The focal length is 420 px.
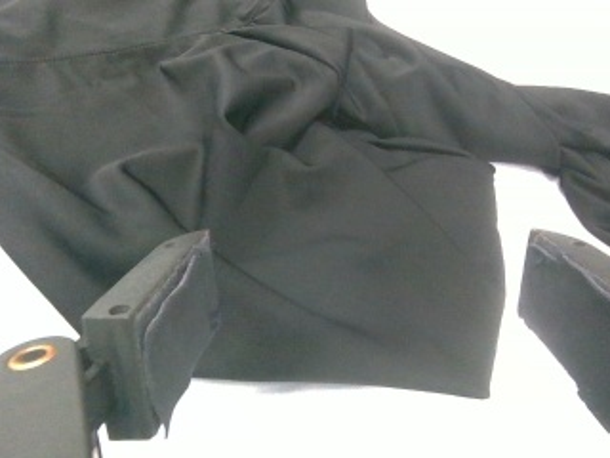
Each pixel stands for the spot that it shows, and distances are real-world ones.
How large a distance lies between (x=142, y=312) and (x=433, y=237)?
0.152 m

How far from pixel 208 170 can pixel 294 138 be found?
4.9cm

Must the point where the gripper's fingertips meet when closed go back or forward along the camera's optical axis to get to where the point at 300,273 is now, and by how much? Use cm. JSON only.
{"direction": "forward", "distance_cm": 6.0}

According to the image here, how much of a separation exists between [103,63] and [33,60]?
0.035 meters

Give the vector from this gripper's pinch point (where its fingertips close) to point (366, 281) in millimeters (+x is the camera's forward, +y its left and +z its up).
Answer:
(62, -10, -15)

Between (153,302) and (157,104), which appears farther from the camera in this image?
(157,104)

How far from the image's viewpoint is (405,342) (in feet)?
0.525

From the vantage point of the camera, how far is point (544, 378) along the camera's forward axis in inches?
6.19

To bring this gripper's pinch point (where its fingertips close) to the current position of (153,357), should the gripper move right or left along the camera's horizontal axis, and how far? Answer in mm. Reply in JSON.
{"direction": "left", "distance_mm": 42}

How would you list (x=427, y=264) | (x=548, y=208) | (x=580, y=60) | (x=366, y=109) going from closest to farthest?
1. (x=427, y=264)
2. (x=548, y=208)
3. (x=366, y=109)
4. (x=580, y=60)

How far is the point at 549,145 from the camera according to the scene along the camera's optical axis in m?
0.238

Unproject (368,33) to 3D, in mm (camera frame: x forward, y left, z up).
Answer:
(279, -44, 133)

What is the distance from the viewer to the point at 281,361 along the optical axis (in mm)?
151

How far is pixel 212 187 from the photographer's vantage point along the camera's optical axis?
0.638 ft

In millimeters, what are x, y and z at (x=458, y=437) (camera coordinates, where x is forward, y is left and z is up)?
(141, -54, -73)

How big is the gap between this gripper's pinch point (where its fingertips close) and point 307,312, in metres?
0.059

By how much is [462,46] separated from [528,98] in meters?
0.072

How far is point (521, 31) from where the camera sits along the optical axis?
1.080 feet

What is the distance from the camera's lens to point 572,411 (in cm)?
15.1

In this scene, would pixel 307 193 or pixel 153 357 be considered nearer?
pixel 153 357

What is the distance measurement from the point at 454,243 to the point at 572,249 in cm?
11.2

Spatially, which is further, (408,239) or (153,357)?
(408,239)

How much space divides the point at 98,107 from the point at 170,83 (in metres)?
0.041

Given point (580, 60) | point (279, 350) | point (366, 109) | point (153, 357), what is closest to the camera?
point (153, 357)

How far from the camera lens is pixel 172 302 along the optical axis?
7.8 cm

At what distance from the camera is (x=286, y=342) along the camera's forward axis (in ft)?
0.510

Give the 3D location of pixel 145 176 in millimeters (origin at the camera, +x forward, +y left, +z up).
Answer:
(194, 73, 24)
